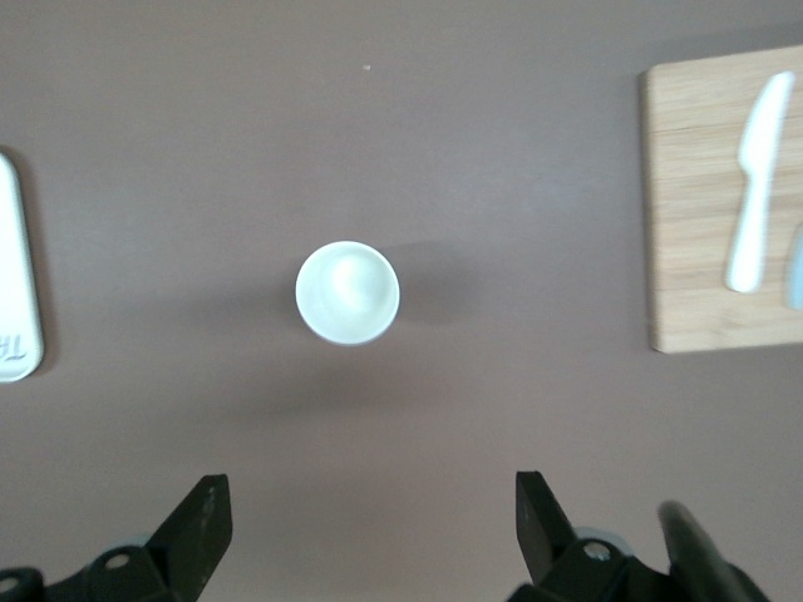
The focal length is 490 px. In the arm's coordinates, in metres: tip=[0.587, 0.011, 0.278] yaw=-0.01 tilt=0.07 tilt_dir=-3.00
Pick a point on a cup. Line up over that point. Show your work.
Cup: pixel (346, 282)
Going straight down, the gripper lands at: (412, 330)
Error right in the picture: about -0.056 m
Error up in the picture: about 0.044 m
Picture right, in the arm's axes = (cos(yaw), sin(yaw)) = (cos(-0.01), sin(-0.01)) = (1.000, -0.010)
Picture up, in the arm's axes = (-sin(yaw), cos(yaw)) = (0.010, 1.000)
Move = error right * picture right + error up * picture up = -0.056 * (1.000, -0.010) + 0.044 * (0.010, 1.000) = (-0.056, 0.045) m
Target = tip + move = (0.587, 0.011) + (-0.056, 0.045) = (0.531, 0.056) m
Length of the move = sqrt((-0.056)^2 + 0.045^2) = 0.072 m
Lined up already (within 0.02 m)? 0.072 >= 0.02, so no
